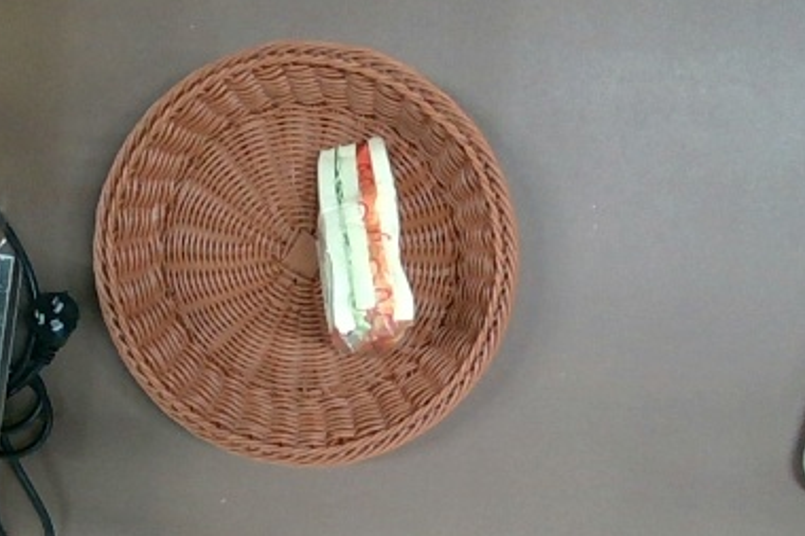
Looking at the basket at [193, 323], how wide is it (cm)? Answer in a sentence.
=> To fit around the basket at [193, 323], the fingers should spread 29.5 cm.
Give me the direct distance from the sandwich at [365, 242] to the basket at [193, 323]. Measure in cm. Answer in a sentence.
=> The direct distance between the sandwich at [365, 242] and the basket at [193, 323] works out to 16.8 cm.
